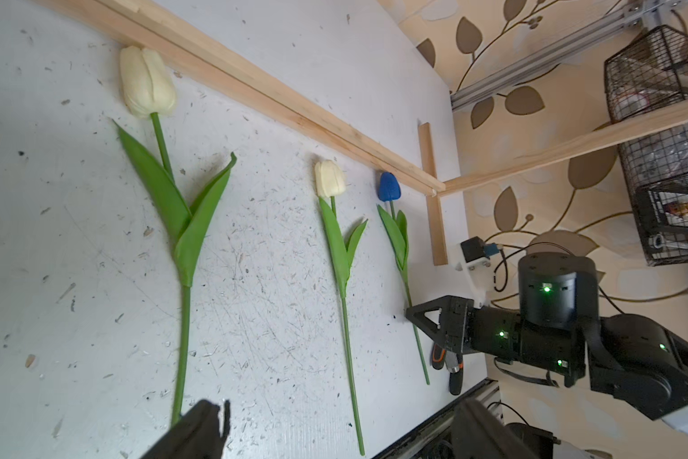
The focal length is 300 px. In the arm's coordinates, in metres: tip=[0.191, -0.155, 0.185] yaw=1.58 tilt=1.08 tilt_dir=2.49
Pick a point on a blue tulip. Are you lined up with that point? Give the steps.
Blue tulip: at (390, 188)
Spot straight below the gripper: (145, 377)
Error right in the picture ~ 0.280 m
Error up in the picture ~ 0.229 m
Picture right, in the arm's axes = (cos(yaw), sin(yaw)) = (cos(1.58), sin(1.58)) = (-0.009, 1.000)
Picture up, in the arm's axes = (-sin(yaw), cos(yaw)) = (-1.000, -0.009)
Move = error right * picture right + error up * picture up = 0.280 * (-0.009, 1.000) + 0.229 * (-1.000, -0.009) = (-0.232, 0.278) m
New position = tip + move = (0.191, -0.155) + (-0.232, 0.278) = (-0.041, 0.123) m
Distance to move = sqrt((-0.232)**2 + 0.278**2) = 0.362 m
Lined up (within 0.02 m)? 0.362 >= 0.02, so no
